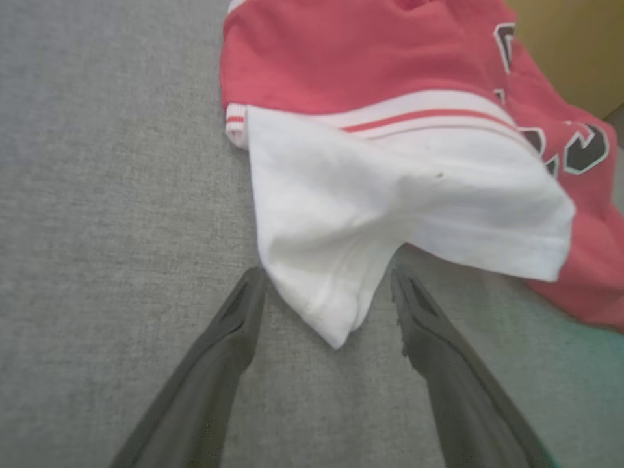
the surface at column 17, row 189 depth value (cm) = 10
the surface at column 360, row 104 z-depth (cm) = 14
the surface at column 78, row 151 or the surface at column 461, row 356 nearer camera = surface at column 461, row 356
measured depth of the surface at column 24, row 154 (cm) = 10
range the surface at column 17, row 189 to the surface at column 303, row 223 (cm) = 9
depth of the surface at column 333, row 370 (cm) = 11
